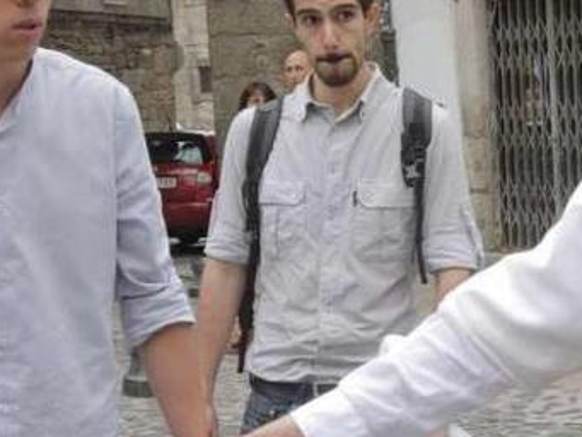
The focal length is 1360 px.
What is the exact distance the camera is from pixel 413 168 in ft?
10.7

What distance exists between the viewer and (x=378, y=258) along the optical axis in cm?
326

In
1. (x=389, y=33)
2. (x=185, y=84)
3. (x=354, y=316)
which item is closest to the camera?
(x=354, y=316)

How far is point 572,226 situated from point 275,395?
1378mm

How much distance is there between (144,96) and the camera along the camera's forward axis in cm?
2318

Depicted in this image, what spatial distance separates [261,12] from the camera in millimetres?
14336

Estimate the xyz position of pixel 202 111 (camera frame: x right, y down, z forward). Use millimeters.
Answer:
(-3510, -4252, 54460)

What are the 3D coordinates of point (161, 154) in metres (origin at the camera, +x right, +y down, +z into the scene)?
(-1.56, -0.78, 16.64)

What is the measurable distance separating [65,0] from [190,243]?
19.7 feet

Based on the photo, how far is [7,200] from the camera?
236 cm

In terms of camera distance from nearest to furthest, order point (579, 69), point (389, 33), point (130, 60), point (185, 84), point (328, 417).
point (328, 417), point (579, 69), point (389, 33), point (130, 60), point (185, 84)

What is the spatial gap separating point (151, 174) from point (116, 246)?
156 millimetres

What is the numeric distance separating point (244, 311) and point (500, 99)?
308 inches

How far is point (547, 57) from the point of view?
422 inches

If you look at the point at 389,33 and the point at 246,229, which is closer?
the point at 246,229

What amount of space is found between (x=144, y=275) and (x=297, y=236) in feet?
2.47

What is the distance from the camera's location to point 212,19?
1467cm

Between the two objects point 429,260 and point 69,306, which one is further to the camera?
point 429,260

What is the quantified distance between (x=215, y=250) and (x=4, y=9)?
1.25m

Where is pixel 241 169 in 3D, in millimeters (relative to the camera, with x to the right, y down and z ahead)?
(-123, -122, 3430)

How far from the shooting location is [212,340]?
345 centimetres

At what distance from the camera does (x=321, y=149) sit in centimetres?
332

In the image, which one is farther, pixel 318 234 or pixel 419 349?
pixel 318 234
